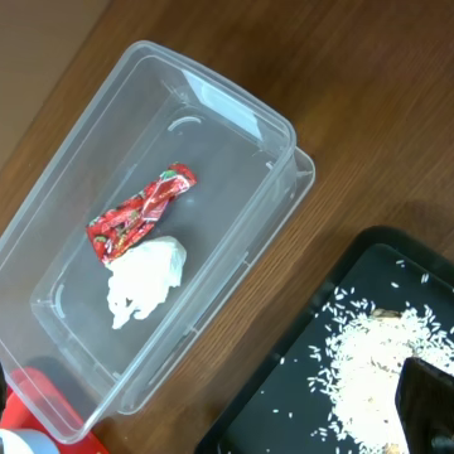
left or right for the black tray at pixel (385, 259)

The black tray at pixel (385, 259)? right.

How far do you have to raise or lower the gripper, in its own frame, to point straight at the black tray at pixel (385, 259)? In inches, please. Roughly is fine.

Shift 4 in down.

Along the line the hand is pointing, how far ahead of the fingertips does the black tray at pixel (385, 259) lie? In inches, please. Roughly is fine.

10 in ahead.

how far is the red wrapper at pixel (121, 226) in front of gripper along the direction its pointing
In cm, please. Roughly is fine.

About 32 cm, forward only.

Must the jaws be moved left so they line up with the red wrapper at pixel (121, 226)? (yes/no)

Yes.

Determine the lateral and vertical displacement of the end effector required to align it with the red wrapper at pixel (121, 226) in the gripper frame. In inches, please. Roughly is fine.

You'd move 3 in left and 4 in down.

